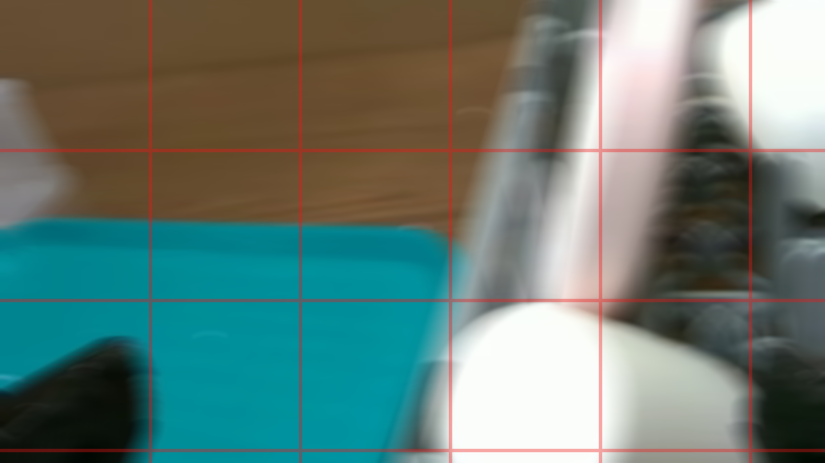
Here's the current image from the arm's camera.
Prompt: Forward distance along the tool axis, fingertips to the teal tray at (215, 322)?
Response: The teal tray at (215, 322): 22.8cm.

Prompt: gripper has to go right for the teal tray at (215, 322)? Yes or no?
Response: no

